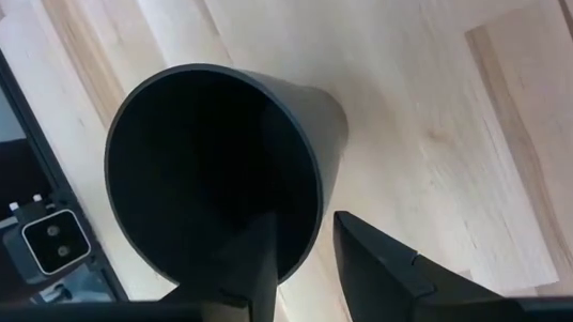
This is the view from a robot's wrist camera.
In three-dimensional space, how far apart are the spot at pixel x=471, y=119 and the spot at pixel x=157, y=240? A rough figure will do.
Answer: 7 inches
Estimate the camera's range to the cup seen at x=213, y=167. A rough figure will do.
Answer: 7 inches
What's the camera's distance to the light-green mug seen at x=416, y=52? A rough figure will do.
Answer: no light-green mug visible
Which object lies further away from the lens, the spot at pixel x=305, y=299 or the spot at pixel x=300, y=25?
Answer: the spot at pixel x=305, y=299
